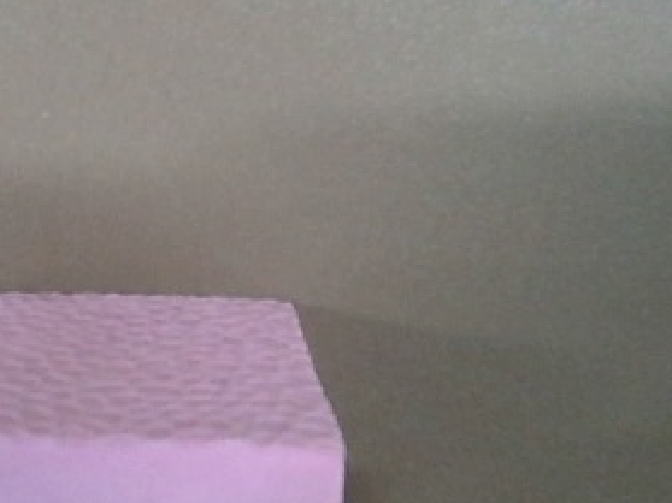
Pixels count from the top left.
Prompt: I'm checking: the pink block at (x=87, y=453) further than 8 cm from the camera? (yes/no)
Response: yes

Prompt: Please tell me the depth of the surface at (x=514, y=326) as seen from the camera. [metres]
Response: 0.171 m

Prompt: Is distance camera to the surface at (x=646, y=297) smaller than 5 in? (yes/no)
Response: no

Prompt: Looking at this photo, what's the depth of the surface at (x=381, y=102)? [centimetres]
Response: 15.9 cm

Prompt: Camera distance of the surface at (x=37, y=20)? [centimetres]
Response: 14.7 cm

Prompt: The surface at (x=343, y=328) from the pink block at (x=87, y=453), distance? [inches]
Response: 2.7 in

